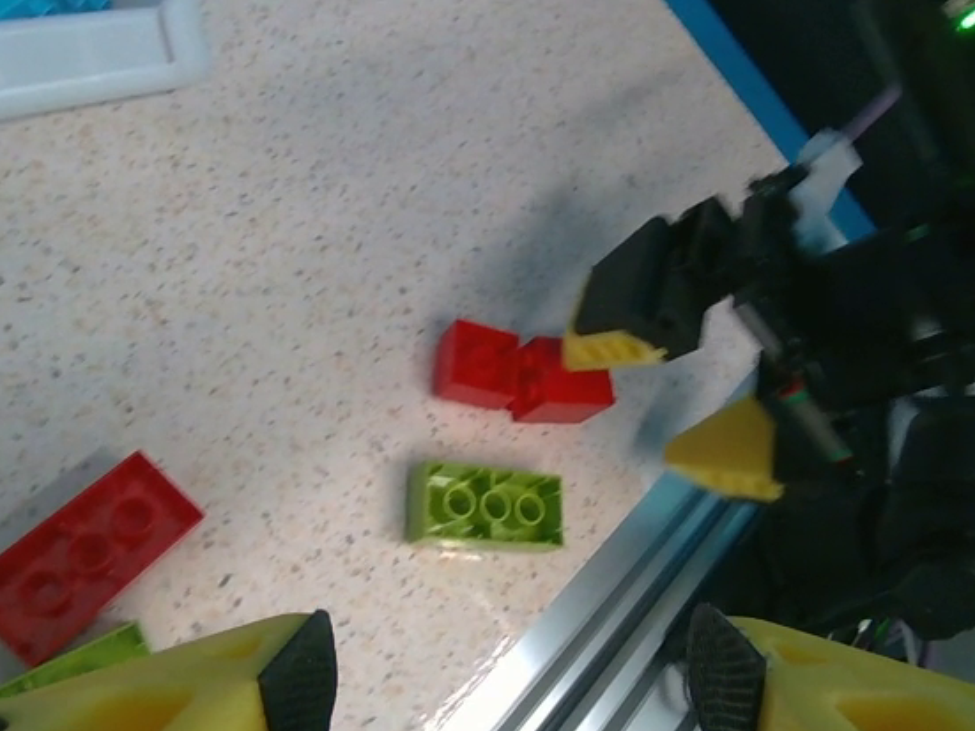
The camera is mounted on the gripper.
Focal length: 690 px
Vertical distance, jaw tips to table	18.7 cm.
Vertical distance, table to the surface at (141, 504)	2.1 cm.
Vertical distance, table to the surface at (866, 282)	15.6 cm.
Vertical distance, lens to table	27.4 cm.
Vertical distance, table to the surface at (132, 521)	2.0 cm.
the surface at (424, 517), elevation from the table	2.2 cm.
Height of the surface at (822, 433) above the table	11.8 cm.
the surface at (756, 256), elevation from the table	14.0 cm.
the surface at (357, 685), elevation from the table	0.0 cm.
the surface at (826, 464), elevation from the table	10.8 cm.
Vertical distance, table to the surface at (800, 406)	12.1 cm.
